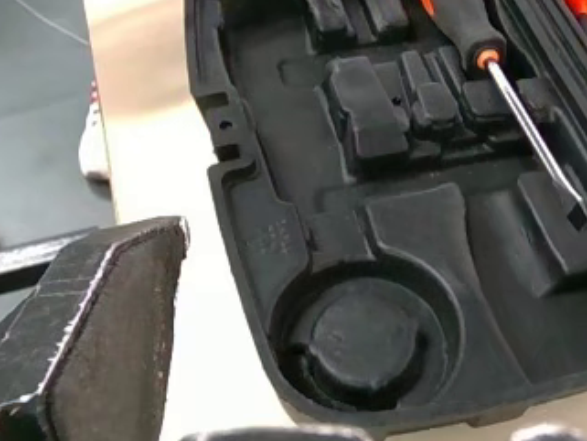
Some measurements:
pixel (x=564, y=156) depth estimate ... 26.6 centimetres
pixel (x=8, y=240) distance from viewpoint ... 119.5 centimetres
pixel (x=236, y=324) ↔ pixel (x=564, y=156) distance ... 13.6 centimetres
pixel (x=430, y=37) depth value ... 32.0 centimetres
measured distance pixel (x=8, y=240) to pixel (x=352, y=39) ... 100.5 centimetres
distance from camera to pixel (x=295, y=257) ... 23.8 centimetres
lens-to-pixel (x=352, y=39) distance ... 31.7 centimetres
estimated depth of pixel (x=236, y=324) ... 24.8 centimetres
